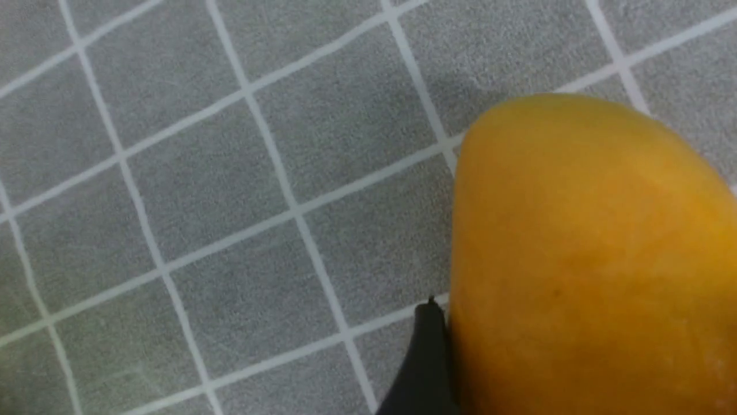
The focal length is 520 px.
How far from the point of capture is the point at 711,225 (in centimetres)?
8.9

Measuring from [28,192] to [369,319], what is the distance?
0.131 m

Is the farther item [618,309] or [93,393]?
[93,393]

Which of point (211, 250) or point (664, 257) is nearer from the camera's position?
point (664, 257)

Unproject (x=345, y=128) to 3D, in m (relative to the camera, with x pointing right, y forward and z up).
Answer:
(-0.010, 0.158, 0.027)

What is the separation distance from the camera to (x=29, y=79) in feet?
0.608

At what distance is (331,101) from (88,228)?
97 millimetres

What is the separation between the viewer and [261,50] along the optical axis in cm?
16.4

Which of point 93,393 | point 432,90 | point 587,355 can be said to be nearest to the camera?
point 587,355

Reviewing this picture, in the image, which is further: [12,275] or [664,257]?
[12,275]

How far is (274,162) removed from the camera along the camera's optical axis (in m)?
0.164

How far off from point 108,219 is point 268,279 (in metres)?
0.061

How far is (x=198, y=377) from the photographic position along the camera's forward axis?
0.172 metres

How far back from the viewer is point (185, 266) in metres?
0.172

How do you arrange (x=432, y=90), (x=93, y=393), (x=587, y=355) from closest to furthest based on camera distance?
(x=587, y=355) < (x=432, y=90) < (x=93, y=393)

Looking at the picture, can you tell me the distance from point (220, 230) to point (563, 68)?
11.4 cm

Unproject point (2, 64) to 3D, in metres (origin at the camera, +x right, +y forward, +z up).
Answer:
(-0.136, 0.188, 0.055)

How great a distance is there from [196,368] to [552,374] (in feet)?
0.415

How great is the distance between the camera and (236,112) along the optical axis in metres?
0.167

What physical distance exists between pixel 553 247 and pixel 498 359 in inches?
0.85

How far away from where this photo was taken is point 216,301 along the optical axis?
170 millimetres

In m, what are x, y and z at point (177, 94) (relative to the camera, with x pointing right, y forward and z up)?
(-0.066, 0.171, 0.040)

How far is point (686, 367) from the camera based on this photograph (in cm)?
8.1
